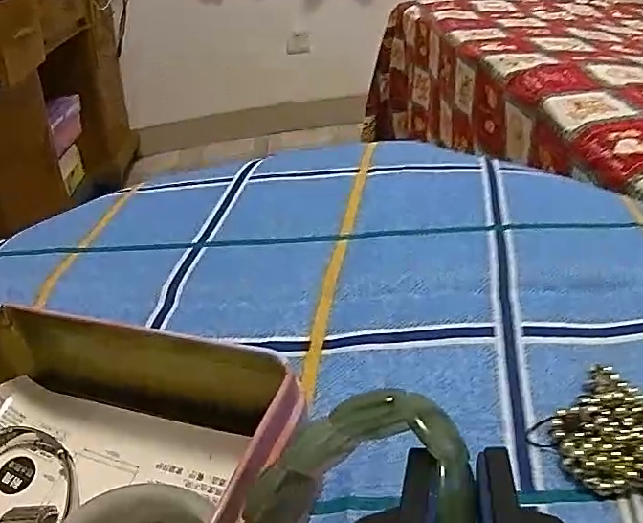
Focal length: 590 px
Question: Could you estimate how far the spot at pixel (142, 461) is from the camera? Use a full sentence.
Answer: In camera coordinates, the spot at pixel (142, 461) has a depth of 0.202 metres.

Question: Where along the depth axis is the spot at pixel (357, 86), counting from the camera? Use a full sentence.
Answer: The range from the camera to the spot at pixel (357, 86) is 2.228 metres.

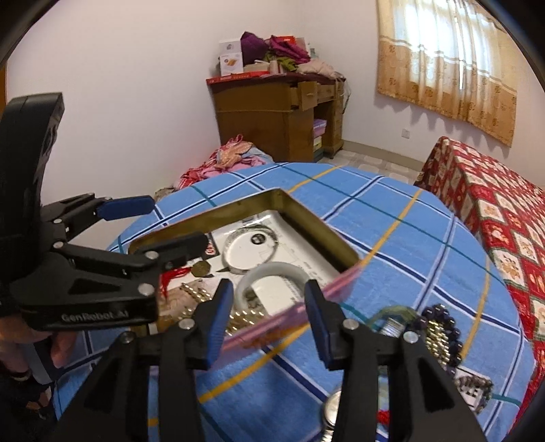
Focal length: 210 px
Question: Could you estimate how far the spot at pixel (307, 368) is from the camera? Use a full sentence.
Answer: In camera coordinates, the spot at pixel (307, 368) has a depth of 0.138 metres.

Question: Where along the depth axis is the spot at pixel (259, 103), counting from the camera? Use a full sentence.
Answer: The range from the camera to the spot at pixel (259, 103) is 1.045 metres.

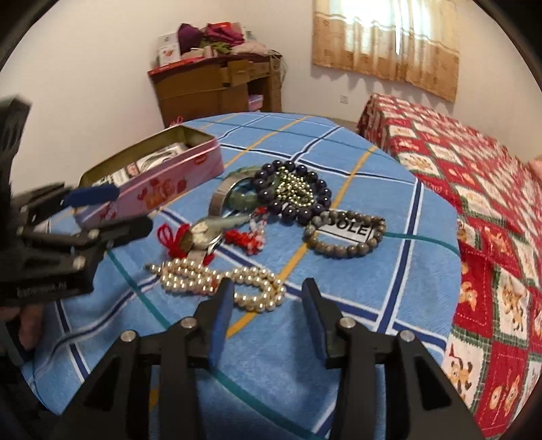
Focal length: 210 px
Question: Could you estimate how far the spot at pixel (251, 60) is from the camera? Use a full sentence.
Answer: In camera coordinates, the spot at pixel (251, 60) has a depth of 1.143 metres.

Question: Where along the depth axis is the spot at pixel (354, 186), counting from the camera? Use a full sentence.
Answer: The range from the camera to the spot at pixel (354, 186) is 0.204 metres.

